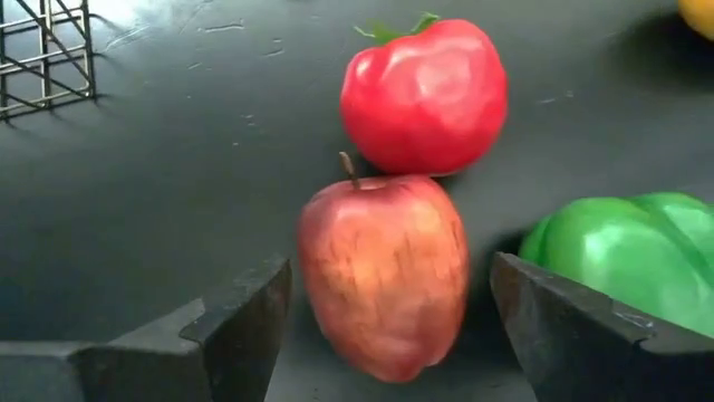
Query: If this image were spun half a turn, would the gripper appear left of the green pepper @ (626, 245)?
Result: No.
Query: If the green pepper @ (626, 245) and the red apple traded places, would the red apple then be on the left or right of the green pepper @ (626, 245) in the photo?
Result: Right.
